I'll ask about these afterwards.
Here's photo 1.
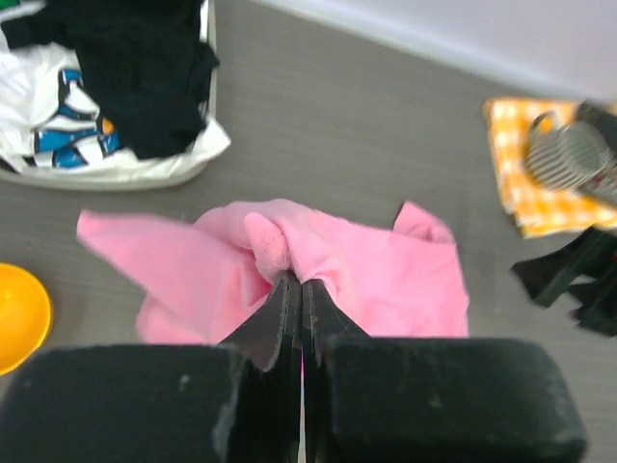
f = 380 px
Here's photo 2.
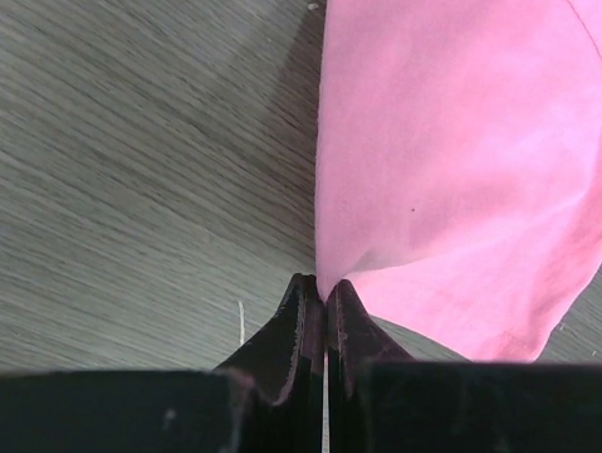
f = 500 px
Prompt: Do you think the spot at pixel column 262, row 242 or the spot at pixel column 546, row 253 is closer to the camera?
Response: The spot at pixel column 262, row 242

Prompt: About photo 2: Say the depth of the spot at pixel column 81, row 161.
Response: 168mm

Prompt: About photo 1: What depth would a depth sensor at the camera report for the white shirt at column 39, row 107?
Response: 402mm

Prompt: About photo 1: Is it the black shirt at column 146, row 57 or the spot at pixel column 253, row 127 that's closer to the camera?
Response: The black shirt at column 146, row 57

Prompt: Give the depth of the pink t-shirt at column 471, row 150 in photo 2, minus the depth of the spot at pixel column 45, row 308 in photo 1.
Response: -193mm

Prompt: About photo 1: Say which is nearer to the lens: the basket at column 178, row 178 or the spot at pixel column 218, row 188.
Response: The basket at column 178, row 178

